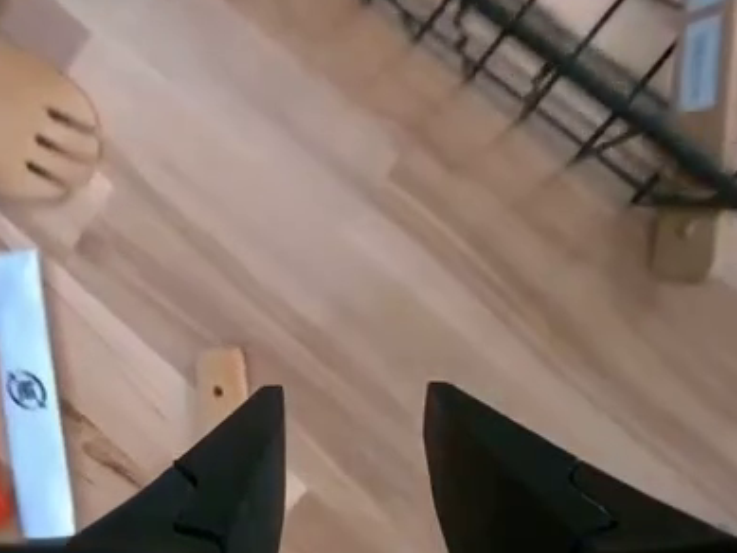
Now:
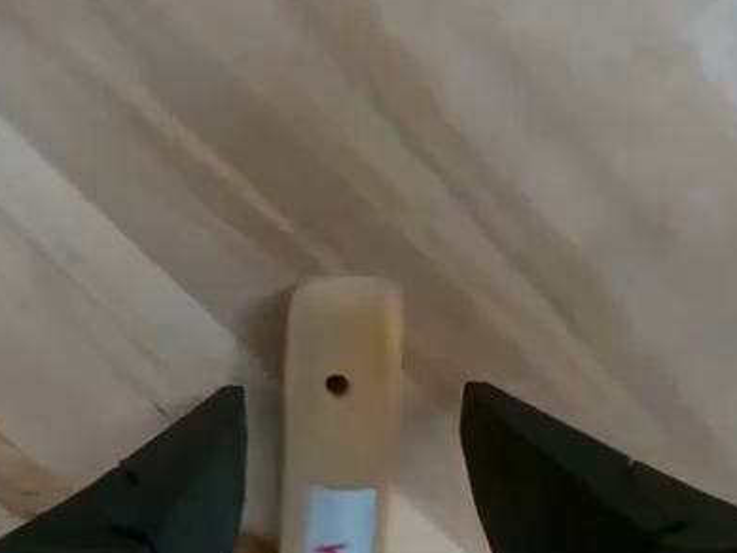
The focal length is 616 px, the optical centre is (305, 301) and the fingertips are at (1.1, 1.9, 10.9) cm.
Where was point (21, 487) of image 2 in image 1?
[102, 450]
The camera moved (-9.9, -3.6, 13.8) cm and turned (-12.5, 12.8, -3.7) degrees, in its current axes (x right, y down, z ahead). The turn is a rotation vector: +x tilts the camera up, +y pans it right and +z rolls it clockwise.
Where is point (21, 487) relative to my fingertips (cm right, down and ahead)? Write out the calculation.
Same point in image 1: (102, 450)
Lens distortion: small
Without the rotation = (102, 450) rotated by (12.5, -12.8, 3.7) degrees = (-63, 302)
Disparity in y = 302 − 487 = -185 px
Pixels from centre = 302 − 301 = 1 px
Depth = (focal length × move down − pixels from centre × move ahead) / disparity = (616 × (-3.6) − 1 × 13.8) / (-185) = (-2217.6 − 13.8) / (-185) = -2231.4 / (-185) = 12.1 cm
Right of the camera = (x − centre x) × depth / focal length = (21 − 305) × 12.1 / 616 = -5.6 cm
Down from the camera = (y − centre y) × depth / focal length = (487 − 301) × 12.1 / 616 = 3.7 cm
From the fingertips = (right, down, depth) − fingertips = (-5.6, 3.7, 12.1) − (1.1, 1.9, 10.9) = (-6.7, 1.8, 1.2) cm
Would closing now pinch that exact spot? no
